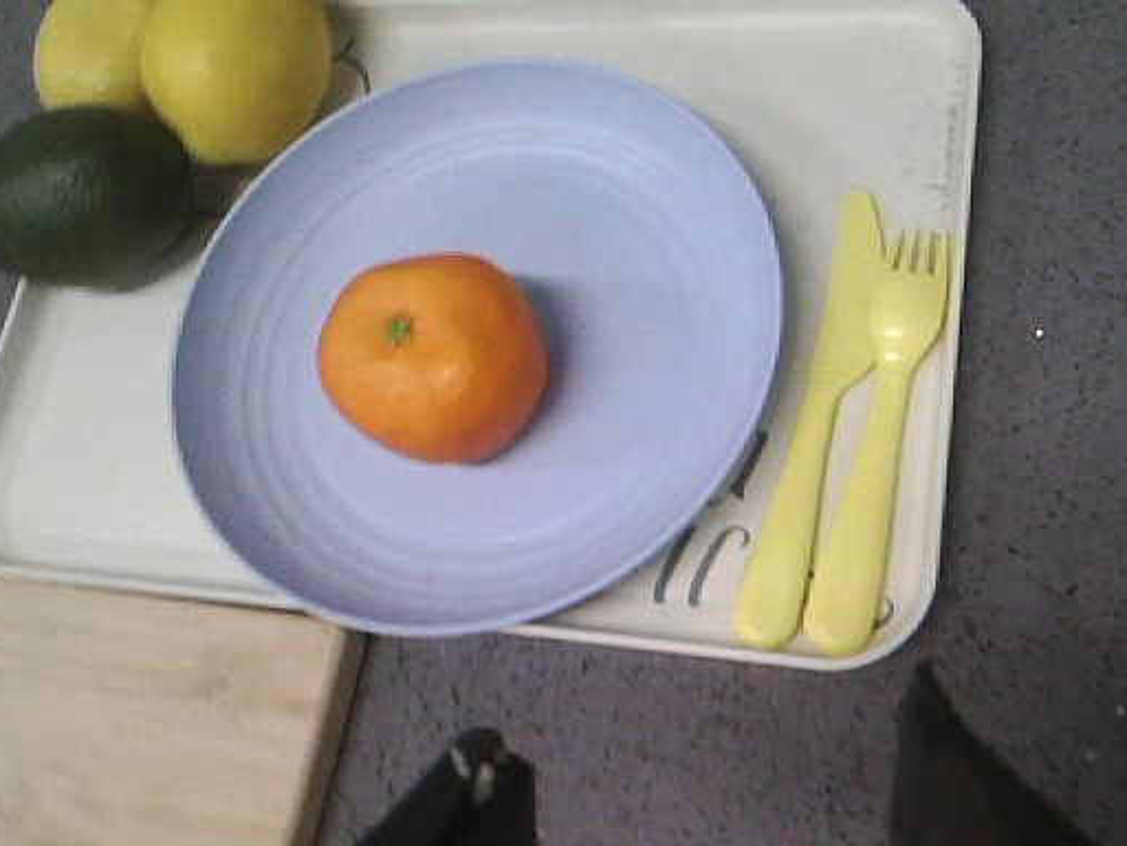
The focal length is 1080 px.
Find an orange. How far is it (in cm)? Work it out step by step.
Position in the image: (434, 362)
Opposite edges: (318, 358), (546, 358)
Span in pixels = 546 − 318 = 228 px
Real span ≈ 7.3 cm
Distance = focal length × real span / span in pixels = 1080 × 7.3 / 228 = 34.6 cm
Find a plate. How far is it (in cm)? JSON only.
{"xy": [571, 175], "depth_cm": 41.9}
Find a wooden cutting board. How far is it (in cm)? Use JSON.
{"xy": [166, 732], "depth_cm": 37.0}
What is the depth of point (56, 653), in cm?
38.6
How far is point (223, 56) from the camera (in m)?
0.401
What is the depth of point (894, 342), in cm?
36.8
